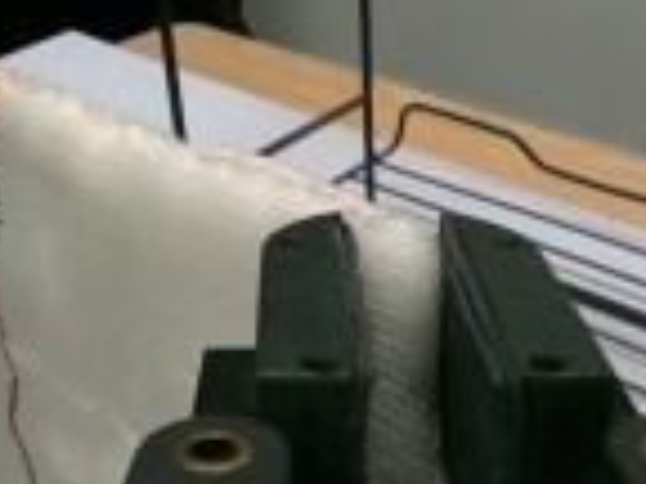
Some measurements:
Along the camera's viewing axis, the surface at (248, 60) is 0.672 m out.
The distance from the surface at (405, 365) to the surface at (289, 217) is 0.023 m.
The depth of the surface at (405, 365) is 0.098 m.
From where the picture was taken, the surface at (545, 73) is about 1.610 m away.
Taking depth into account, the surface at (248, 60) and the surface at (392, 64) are 1.171 m apart.
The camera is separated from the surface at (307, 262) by 0.093 m.
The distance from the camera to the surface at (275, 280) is 0.090 m.
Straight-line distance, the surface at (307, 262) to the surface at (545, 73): 1.585 m.
